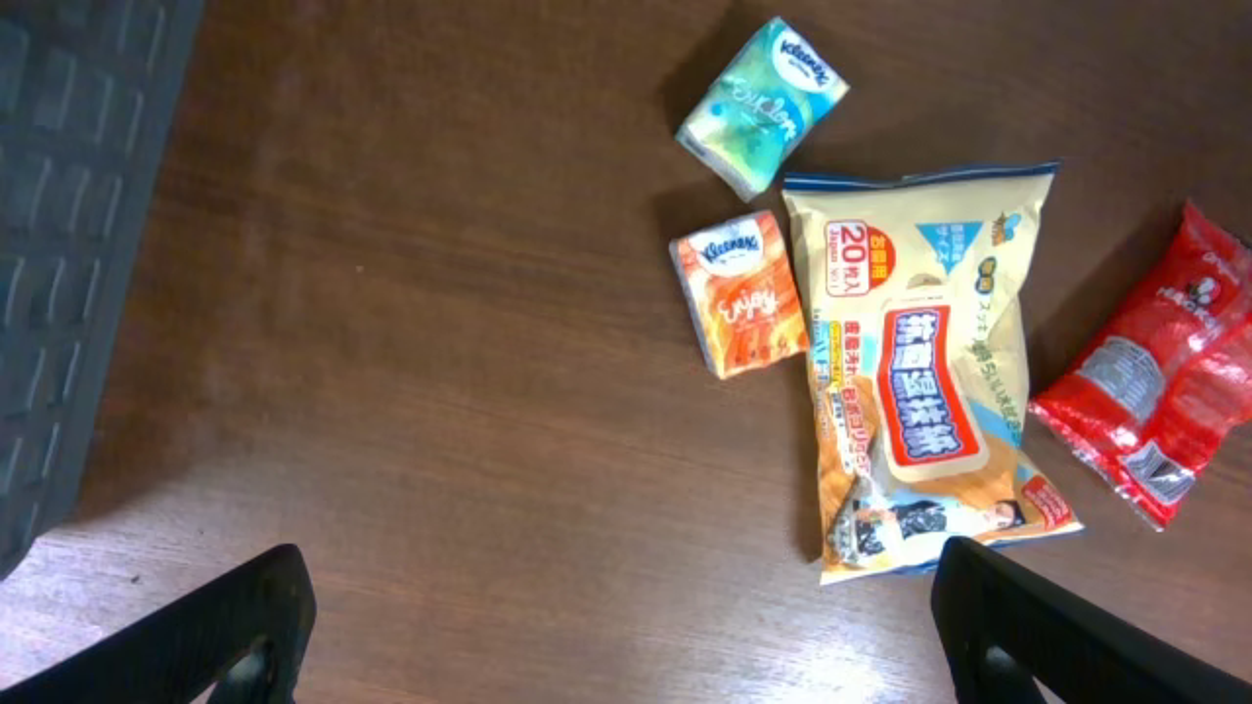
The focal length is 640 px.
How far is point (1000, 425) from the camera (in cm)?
33.2
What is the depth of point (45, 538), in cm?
31.4
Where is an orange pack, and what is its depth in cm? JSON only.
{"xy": [732, 264], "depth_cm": 31.1}
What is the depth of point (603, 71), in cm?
32.9
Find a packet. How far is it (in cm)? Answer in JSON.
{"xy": [914, 245], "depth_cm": 31.9}
